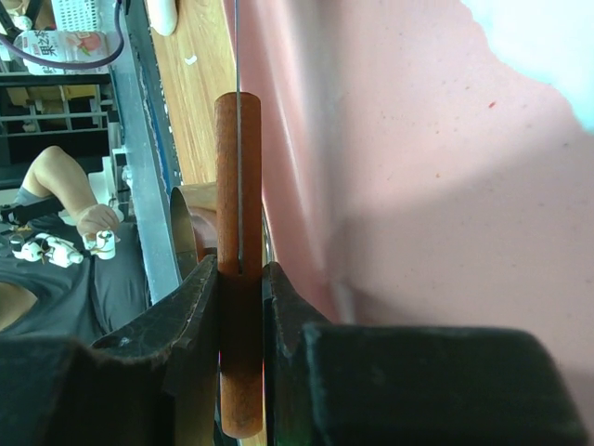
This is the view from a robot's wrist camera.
Operator: Please tell me the depth of the point at [577, 164] as seen from the camera. (in inches)
Robot: 2.7
Operator: Please tell me the depth of the point at [36, 54] as seen from the camera. (in inches)
Robot: 31.8
Operator: Please tell me the depth of the point at [432, 270] as seen from the camera. (in inches)
Robot: 3.9
Operator: Please tell me the depth of the point at [486, 100] as seen from the camera. (in inches)
Robot: 3.2
Operator: Please tell me the depth of the point at [550, 323] as seen from the camera. (in inches)
Robot: 3.0
Operator: Please tell me the depth of the point at [331, 65] as seen from the camera. (in inches)
Robot: 4.8
Operator: Please determine how far apart the point at [432, 270] and the point at [486, 100] are. (in inches)
Robot: 1.6
Operator: Tell me the distance from the viewpoint to the point at [489, 48]. (in inches)
Robot: 3.1
